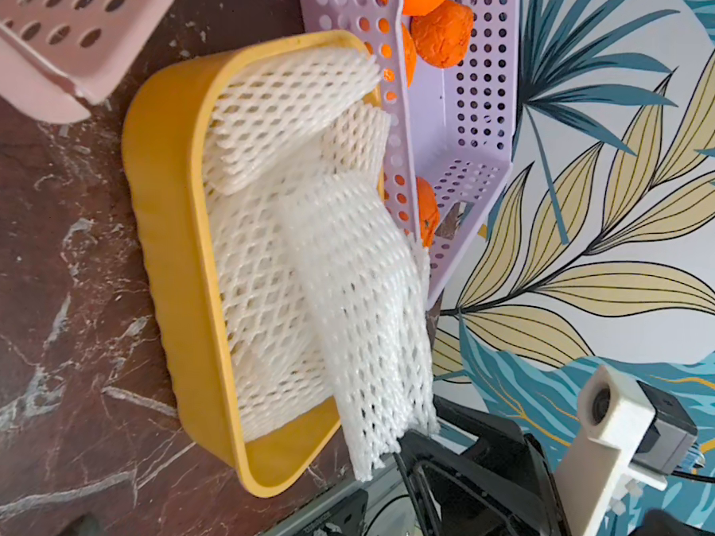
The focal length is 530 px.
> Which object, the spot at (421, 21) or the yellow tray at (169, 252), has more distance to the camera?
Comparing the yellow tray at (169, 252) and the spot at (421, 21), the more distant object is the spot at (421, 21).
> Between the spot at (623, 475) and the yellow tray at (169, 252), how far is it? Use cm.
The segment joining the yellow tray at (169, 252) and the spot at (623, 475) has a length of 25.2 centimeters.
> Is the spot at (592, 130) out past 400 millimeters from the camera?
Yes.
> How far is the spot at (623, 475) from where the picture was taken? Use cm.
Seen from the camera, the spot at (623, 475) lies at a depth of 27.9 centimeters.
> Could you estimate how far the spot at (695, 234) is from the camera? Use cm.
The distance between the lens and the spot at (695, 234) is 64.3 centimeters.
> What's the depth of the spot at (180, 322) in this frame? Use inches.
The spot at (180, 322) has a depth from the camera of 11.0 inches.
